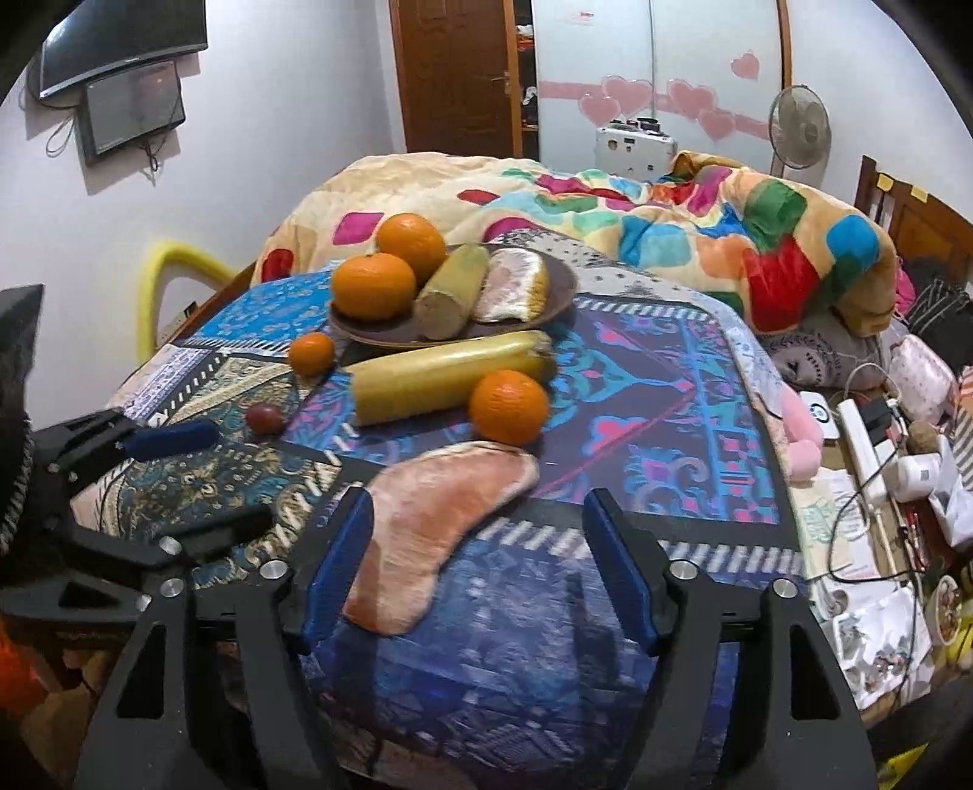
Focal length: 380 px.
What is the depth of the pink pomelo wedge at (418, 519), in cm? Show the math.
Real span ≈ 4.2 cm
Edges: (372, 480), (454, 549)
Apparent span = sqrt((454 - 372)^2 + (549 - 480)^2) = 107 px
Depth = focal length * real span / apparent span = 380 * 4.2 / 107 = 14.9 cm
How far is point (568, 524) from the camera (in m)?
0.150
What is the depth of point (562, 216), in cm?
56.5
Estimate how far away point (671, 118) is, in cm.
131.0
